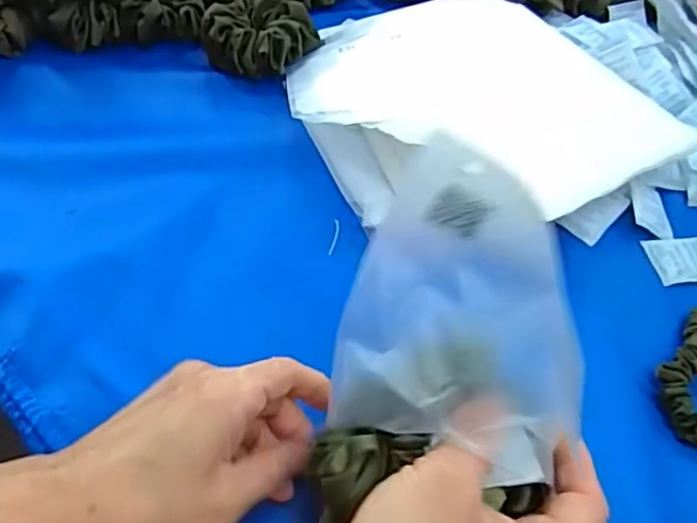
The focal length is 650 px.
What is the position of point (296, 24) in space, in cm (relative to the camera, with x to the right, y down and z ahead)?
(-4.0, -18.2, 49.5)

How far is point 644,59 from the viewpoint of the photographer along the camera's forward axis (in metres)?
0.50

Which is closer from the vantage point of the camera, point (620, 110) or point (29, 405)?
point (29, 405)

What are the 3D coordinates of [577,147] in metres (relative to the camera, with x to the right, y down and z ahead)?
(0.146, -0.073, 0.424)

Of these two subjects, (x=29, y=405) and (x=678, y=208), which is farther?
(x=678, y=208)

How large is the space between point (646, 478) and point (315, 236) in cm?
22.2

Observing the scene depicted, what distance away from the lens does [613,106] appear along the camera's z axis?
0.44m

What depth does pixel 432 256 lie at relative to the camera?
272 mm

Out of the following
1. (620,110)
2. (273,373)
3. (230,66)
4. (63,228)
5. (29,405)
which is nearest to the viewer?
(273,373)

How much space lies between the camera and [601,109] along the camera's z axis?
0.44m

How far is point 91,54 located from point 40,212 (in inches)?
6.95

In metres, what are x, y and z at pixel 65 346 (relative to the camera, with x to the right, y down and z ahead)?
(-0.153, 0.046, 0.342)

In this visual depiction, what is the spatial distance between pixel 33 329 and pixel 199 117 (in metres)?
0.20

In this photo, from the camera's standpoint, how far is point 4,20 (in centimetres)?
48.9

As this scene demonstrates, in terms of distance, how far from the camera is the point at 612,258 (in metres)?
0.41

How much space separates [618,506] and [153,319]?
26.0 cm

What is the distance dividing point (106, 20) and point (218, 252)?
0.24 metres

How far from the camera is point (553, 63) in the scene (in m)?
0.48

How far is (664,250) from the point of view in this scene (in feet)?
1.36

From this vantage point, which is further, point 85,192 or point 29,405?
point 85,192

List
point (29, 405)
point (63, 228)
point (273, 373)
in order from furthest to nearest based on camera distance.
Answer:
point (63, 228) > point (29, 405) > point (273, 373)

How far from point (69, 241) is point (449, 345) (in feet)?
0.81

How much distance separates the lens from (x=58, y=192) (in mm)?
407
